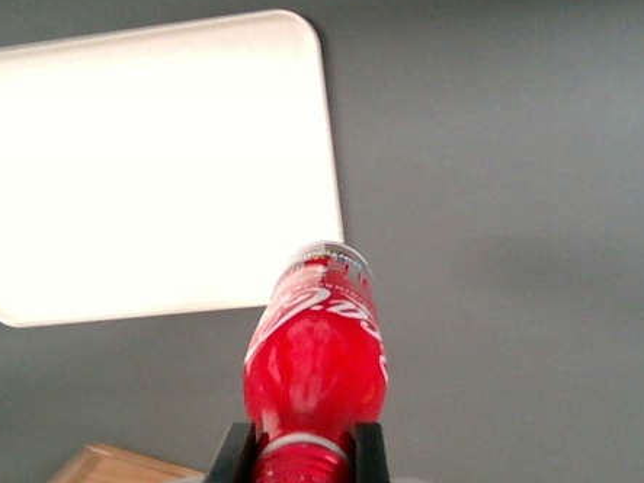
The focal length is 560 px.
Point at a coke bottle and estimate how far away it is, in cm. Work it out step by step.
Pixel: (316, 357)
Edges: (246, 411), (379, 412)
Span in the image = sqrt((379 - 246)^2 + (412 - 411)^2) = 133 px
True span: about 4.1 cm
Distance = focal length * true span / span in the image = 560 * 4.1 / 133 = 17.3 cm
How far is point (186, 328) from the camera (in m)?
0.57
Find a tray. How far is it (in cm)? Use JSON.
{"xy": [138, 160], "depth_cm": 53.5}
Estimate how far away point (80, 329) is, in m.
0.58
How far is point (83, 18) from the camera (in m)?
0.51
